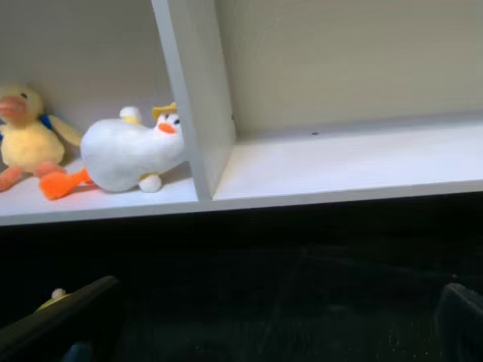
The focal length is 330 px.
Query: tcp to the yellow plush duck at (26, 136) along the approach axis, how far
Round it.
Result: Roughly 30 cm.
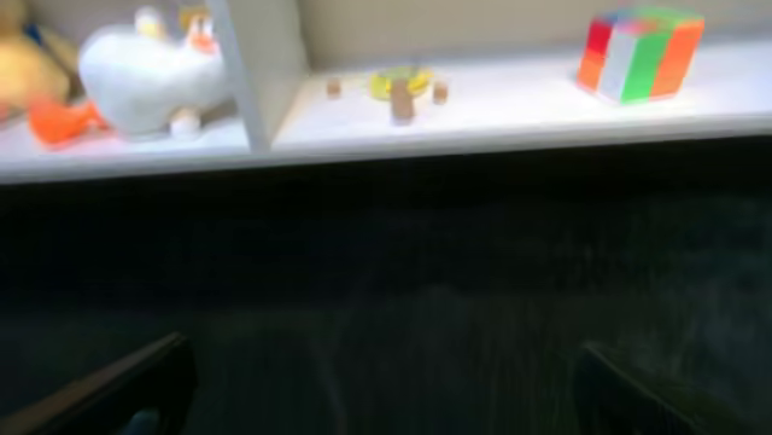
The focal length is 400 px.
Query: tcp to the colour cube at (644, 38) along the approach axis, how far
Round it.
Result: Roughly 21 cm.
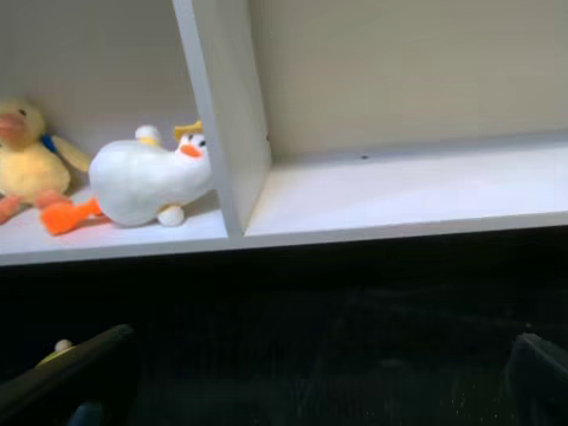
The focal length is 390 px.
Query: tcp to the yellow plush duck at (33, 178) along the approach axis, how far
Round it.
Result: Roughly 29 cm.
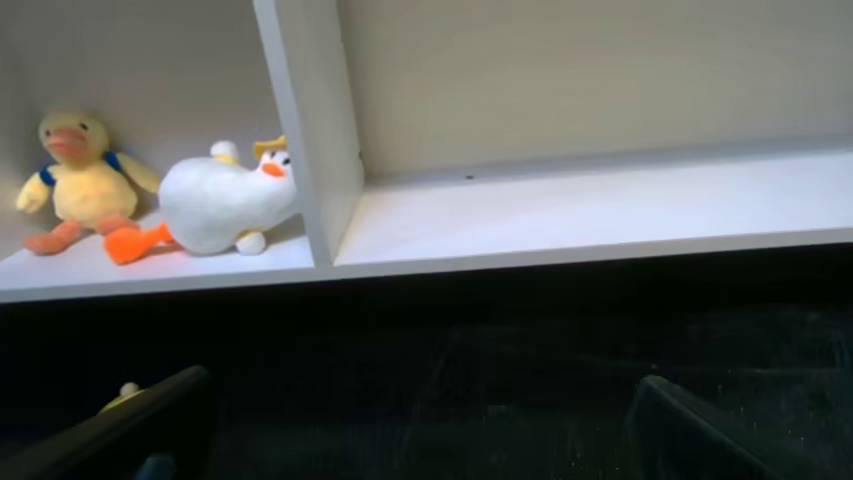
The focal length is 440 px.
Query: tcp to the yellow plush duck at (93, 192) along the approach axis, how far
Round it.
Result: Roughly 30 cm.
